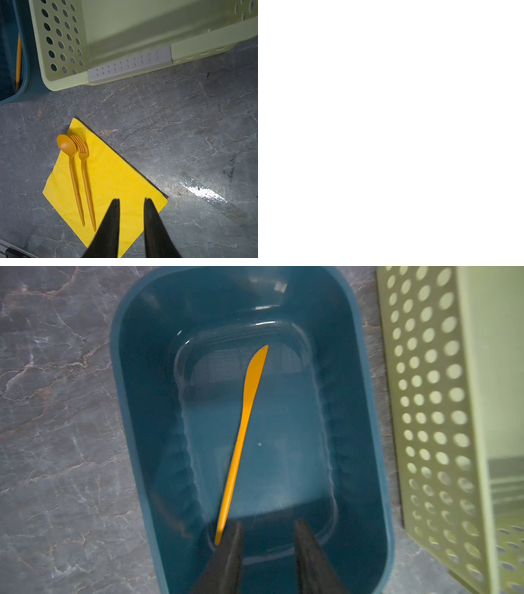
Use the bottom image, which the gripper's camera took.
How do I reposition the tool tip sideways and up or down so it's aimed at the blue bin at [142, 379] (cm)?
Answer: 8.8 cm left, 5.6 cm up
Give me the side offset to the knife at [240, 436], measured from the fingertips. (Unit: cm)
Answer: 2.2 cm left
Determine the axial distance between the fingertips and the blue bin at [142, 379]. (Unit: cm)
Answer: 7.5 cm
